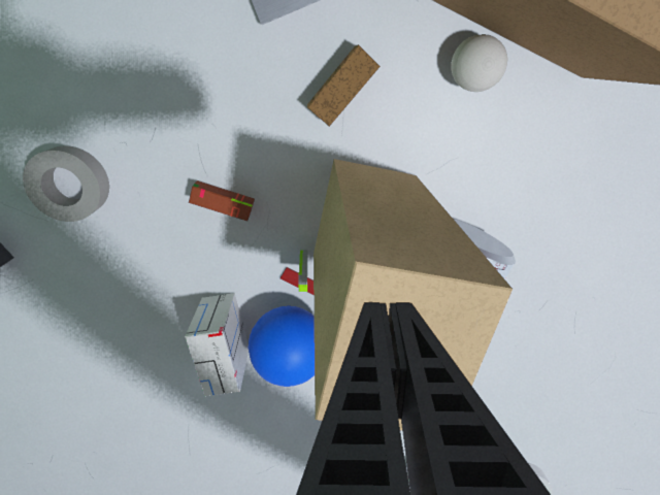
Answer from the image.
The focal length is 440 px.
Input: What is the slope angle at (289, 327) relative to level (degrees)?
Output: 62 deg
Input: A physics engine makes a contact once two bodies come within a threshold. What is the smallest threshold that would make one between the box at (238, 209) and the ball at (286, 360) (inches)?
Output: 3 inches
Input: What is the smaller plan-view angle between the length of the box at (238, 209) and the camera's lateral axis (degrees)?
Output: 20 deg
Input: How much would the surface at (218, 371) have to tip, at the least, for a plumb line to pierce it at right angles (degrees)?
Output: 0 deg
